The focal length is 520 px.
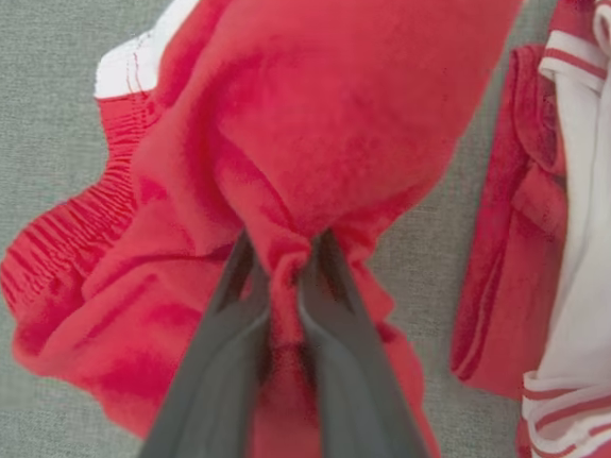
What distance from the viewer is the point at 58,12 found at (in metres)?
0.23

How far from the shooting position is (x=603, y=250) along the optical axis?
16.7 centimetres

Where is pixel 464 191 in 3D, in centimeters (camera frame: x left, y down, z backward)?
(-6.0, -1.4, -19.8)

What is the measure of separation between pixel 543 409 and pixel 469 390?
2.9 cm

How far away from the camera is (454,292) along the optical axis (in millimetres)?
200

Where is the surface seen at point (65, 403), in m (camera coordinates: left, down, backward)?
(0.102, 0.074, -0.227)

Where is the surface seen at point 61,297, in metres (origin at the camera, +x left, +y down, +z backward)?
(0.064, 0.018, -0.138)

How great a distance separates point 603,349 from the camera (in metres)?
0.17

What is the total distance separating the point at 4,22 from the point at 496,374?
10.14 inches

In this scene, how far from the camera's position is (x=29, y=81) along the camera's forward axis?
22.8 cm

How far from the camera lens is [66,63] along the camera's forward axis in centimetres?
22.5

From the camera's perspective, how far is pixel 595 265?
168 mm

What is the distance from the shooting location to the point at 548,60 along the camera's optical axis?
0.561 feet

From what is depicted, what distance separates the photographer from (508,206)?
0.19 m
